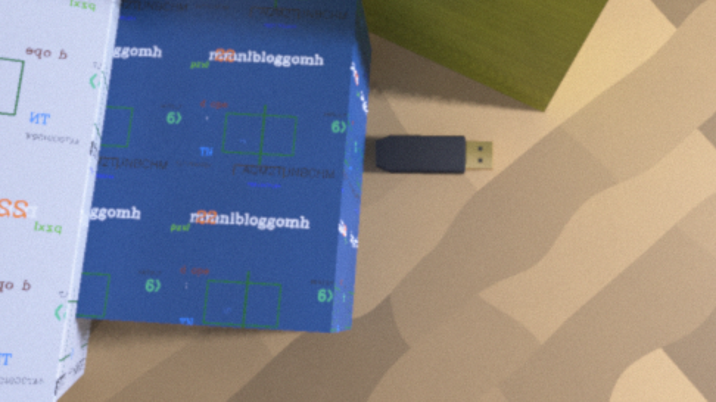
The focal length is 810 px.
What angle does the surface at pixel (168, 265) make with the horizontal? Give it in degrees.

0

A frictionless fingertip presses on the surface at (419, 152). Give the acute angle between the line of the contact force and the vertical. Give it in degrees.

0

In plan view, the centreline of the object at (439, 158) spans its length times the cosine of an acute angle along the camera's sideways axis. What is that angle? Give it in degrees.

2

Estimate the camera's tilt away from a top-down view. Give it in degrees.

9

